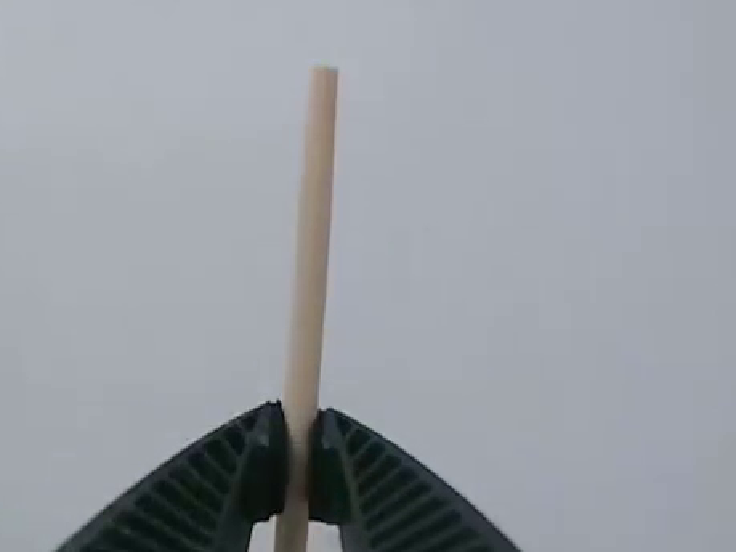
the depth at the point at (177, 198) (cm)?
roughly 40.2 cm
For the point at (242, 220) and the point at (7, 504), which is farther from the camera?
the point at (7, 504)
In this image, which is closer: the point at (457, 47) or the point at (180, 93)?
the point at (457, 47)
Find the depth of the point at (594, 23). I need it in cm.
roughly 32.0 cm
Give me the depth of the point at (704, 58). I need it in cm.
roughly 30.8 cm
